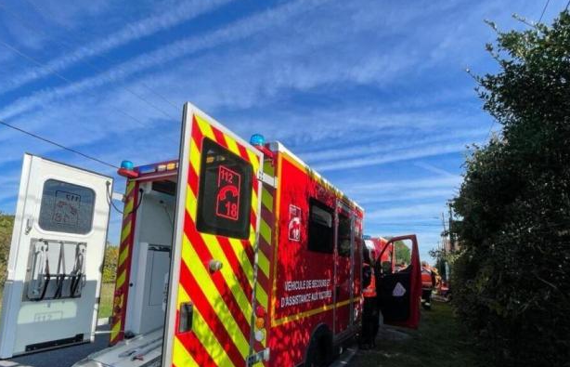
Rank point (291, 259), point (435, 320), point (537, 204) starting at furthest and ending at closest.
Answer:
point (435, 320)
point (291, 259)
point (537, 204)

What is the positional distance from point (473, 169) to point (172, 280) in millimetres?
5370

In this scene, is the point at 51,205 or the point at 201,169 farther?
the point at 51,205

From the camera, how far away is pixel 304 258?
4.31 meters

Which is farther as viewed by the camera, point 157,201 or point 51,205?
point 157,201

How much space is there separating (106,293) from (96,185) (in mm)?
11301

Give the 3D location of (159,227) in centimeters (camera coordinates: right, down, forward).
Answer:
(-154, 53, 454)

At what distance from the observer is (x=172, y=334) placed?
244 centimetres

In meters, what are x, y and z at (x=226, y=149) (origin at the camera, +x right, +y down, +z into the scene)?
(-0.48, -0.28, 3.11)

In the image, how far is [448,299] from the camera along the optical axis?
58.2ft

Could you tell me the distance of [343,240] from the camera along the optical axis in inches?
226

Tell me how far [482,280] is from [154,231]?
11.4 ft

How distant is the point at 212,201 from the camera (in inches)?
115

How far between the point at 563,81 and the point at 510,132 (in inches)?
23.9

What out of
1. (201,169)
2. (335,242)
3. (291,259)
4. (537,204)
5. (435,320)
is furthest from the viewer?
(435,320)

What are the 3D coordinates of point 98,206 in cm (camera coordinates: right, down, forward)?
(-207, 26, 412)

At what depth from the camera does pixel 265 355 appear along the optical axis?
345cm

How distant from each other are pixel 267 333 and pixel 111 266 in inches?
770

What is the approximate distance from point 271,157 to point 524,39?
2.88 m

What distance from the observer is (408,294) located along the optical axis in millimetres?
7010

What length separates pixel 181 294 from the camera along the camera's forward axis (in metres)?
2.51

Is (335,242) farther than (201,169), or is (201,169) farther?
(335,242)

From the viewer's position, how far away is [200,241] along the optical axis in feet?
9.03
